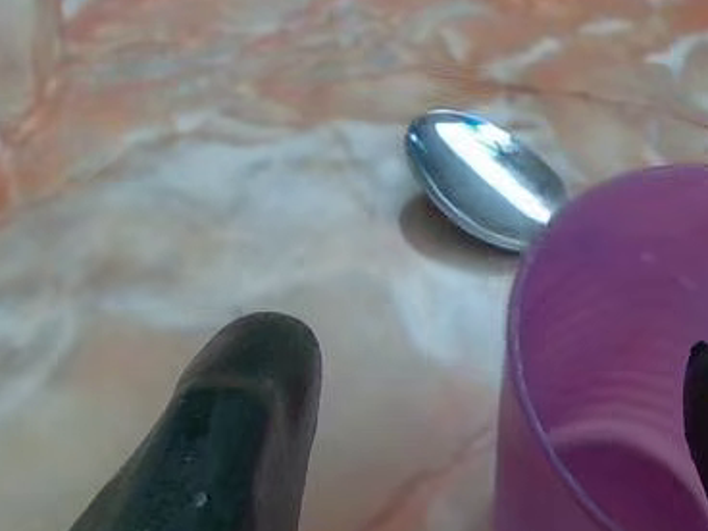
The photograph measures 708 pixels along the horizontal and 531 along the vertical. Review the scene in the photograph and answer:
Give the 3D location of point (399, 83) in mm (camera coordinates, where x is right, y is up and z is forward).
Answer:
(16, 65, 281)

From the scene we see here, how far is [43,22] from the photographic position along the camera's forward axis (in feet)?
0.999

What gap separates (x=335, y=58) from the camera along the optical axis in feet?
0.952

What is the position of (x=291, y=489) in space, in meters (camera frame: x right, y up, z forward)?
(-0.007, -0.024, 0.085)

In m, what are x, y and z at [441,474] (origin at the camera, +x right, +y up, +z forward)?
(0.021, -0.051, 0.187)

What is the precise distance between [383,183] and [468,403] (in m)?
0.082

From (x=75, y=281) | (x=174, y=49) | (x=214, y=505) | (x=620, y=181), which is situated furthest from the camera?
(x=174, y=49)

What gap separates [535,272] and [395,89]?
0.554 feet

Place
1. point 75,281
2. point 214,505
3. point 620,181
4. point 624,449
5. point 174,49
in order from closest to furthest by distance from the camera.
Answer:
point 214,505 < point 620,181 < point 624,449 < point 75,281 < point 174,49

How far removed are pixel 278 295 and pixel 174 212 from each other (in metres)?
0.045

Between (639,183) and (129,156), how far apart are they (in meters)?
0.177

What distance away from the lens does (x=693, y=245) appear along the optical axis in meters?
0.134

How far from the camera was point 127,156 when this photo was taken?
10.14 inches

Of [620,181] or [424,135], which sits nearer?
[620,181]

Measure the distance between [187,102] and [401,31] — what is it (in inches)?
3.41

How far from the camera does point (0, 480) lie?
0.619 ft

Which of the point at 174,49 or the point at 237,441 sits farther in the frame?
the point at 174,49

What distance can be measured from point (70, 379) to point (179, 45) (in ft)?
0.467

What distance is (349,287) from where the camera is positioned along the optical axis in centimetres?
22.3

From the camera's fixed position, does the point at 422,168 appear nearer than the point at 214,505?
No

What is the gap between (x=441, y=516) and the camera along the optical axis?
0.593 ft

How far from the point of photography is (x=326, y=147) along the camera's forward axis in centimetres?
26.0

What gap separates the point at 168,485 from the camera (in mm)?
65
